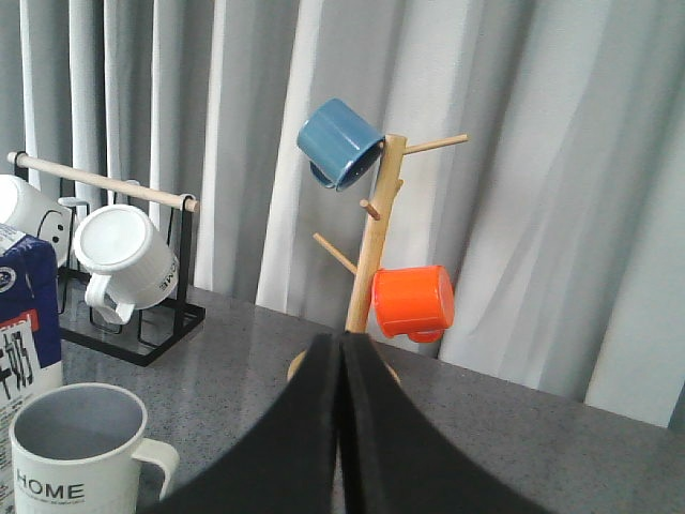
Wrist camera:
From where this photo was taken, how far away is the cup at [120, 246]?
Answer:
52 cm
how long is the cup at [120, 246] actually, not in the image
Answer:
12 cm
